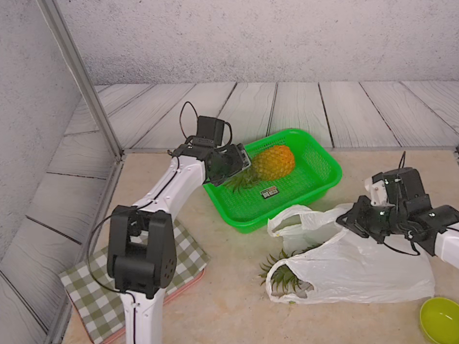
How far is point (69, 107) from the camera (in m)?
1.010
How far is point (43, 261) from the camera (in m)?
0.863
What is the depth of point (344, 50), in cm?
100.8
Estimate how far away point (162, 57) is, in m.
1.019
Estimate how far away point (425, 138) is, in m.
1.245
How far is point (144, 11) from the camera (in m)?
0.924
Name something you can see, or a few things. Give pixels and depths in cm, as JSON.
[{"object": "lime green bowl", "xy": [445, 323], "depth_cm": 85.4}]
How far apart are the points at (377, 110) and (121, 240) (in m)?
0.880
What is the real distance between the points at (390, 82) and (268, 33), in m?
0.392
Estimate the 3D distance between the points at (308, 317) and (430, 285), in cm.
29.8
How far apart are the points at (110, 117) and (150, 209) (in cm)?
71.3
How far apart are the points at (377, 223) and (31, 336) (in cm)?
81.8
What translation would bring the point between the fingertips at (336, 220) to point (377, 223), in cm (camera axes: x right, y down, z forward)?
5.9, -0.7, -11.8
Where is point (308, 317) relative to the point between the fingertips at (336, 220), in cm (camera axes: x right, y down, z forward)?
-6.2, 23.7, 3.4
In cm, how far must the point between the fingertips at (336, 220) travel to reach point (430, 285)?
27.6
